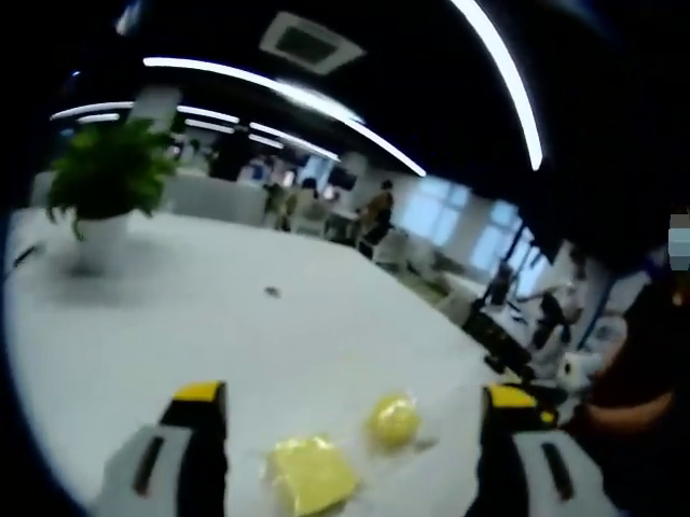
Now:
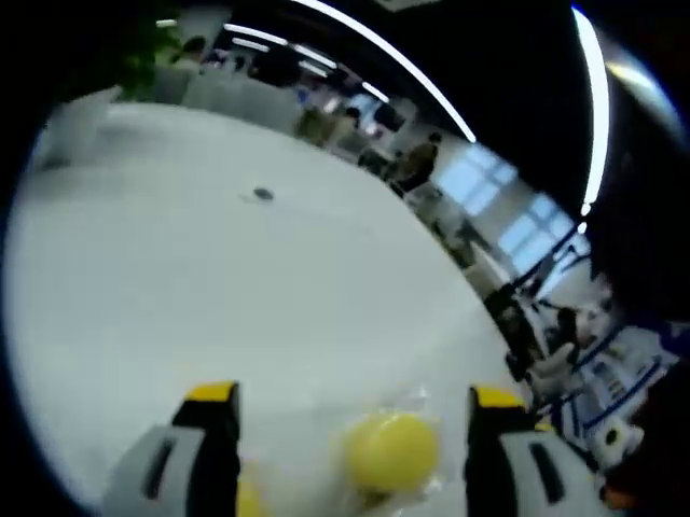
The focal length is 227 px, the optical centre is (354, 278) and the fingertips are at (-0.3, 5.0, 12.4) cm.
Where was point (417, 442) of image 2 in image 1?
[407, 412]
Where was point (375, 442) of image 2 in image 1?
[381, 414]
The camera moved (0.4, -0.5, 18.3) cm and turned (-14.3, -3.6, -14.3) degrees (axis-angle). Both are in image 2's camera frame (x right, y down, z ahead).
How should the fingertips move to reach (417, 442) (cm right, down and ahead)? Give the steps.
Same point in image 1: (407, 412)
Lens distortion: too large to triangulate
Depth ≈ 14.9 cm
Right of the camera ≈ 5.3 cm
Down from the camera ≈ 13.8 cm
From the fingertips = (right, down, depth) - fingertips = (5.3, 13.8, 14.9) - (-0.3, 5.0, 12.4) = (5.6, 8.8, 2.5) cm
Would closing now pinch that exact spot? no
